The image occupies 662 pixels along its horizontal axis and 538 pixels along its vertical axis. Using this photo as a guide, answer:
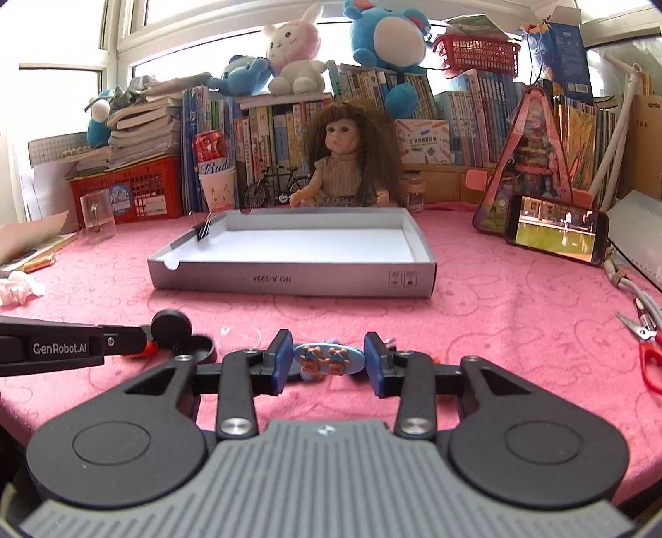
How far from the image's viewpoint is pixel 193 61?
737 mm

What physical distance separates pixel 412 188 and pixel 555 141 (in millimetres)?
292

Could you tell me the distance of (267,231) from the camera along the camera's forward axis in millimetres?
492

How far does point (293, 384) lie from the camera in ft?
0.614

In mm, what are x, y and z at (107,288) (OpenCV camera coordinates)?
(-279, 30, 316)

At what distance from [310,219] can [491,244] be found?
0.940ft

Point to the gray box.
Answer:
(290, 284)

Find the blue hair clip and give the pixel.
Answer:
[329, 359]

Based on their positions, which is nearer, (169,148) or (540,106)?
(540,106)

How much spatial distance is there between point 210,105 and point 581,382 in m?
0.771

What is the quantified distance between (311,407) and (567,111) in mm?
766

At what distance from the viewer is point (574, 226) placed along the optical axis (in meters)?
0.338

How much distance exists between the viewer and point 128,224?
2.148ft

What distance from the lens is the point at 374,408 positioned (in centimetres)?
16.6

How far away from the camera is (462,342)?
0.712ft

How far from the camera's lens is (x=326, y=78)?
63.2 centimetres

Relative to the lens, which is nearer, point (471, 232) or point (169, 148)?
point (471, 232)

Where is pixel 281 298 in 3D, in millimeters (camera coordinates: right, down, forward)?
(-44, 32, 291)

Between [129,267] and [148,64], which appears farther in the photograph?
[148,64]
